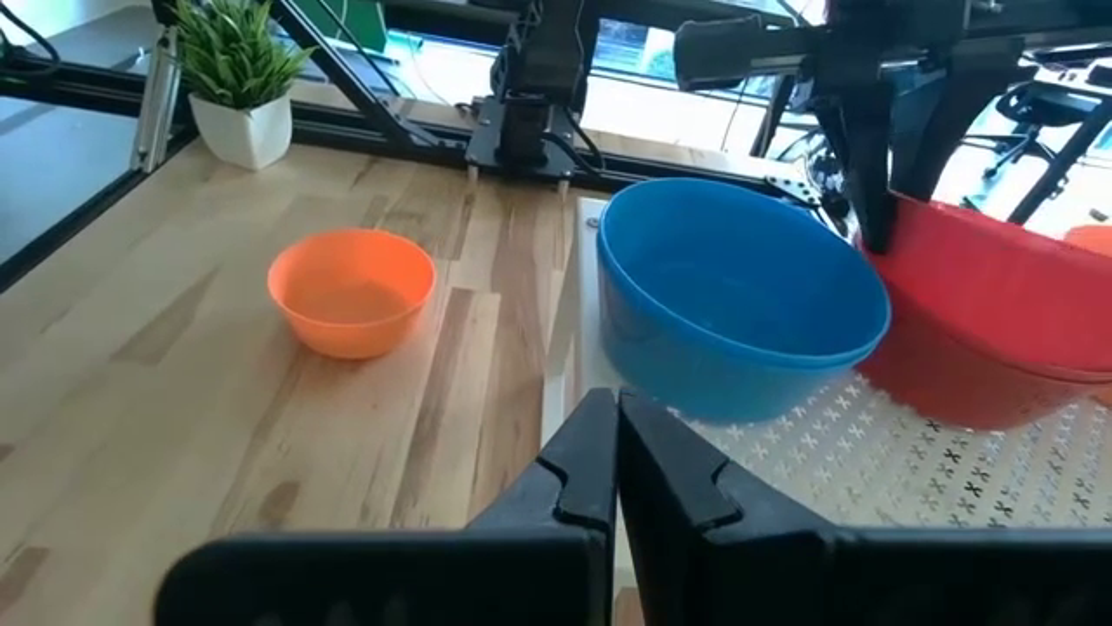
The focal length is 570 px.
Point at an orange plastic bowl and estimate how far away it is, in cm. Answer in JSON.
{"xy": [353, 277], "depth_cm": 46.0}
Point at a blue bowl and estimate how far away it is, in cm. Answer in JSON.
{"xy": [747, 312], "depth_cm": 26.3}
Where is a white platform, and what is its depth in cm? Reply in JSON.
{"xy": [881, 468], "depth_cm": 22.0}
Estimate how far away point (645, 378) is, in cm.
21.5
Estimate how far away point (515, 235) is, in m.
0.572
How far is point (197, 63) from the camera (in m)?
0.514
